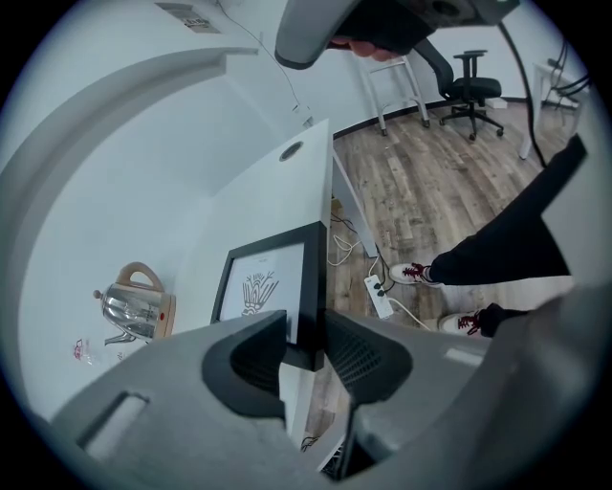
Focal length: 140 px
Which is closest to the camera between point (417, 146) and the power strip seen at (380, 295)?
Answer:
The power strip seen at (380, 295) sits closer.
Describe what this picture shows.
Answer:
A gripper is at a black picture frame on a white desk with a metal kettle nearby, while a person's legs in dark pants, a power strip and a black office chair are seen on the wood-look floor.
Would you say point (379, 166) or point (360, 286) is farther from the camera?
Answer:
That would be point (379, 166).
Taking point (248, 140) as the reference, how far behind it is point (364, 164) in depth?
Answer:
Depth difference is 46.4 cm.
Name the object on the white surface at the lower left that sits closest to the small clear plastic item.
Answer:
It is a shiny metal kettle with a wood-toned handle.
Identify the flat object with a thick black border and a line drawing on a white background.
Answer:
It is a black picture frame holding a line drawing.
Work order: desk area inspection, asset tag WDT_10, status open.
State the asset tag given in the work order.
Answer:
WDT_10
